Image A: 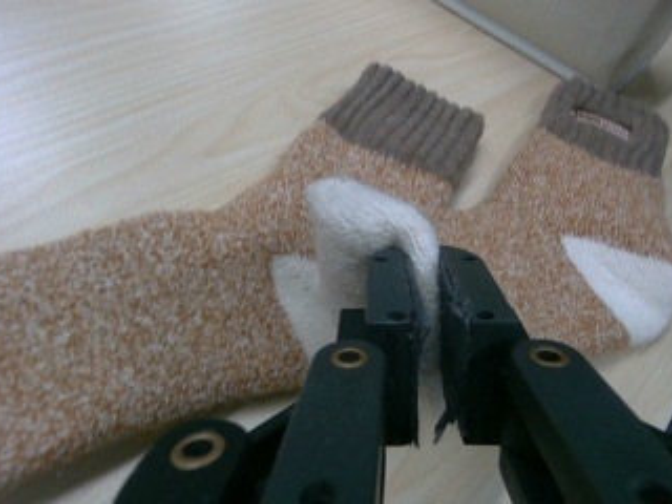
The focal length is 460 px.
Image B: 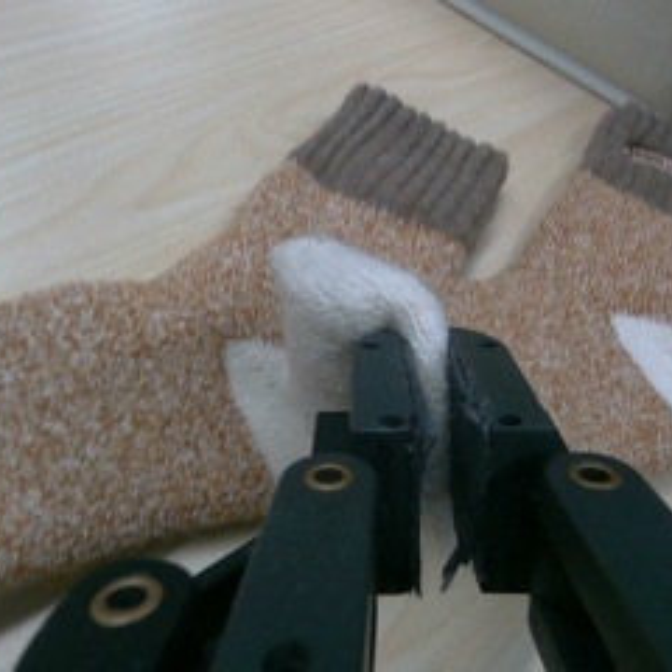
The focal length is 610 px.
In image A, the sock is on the right.
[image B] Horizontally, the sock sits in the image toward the right.
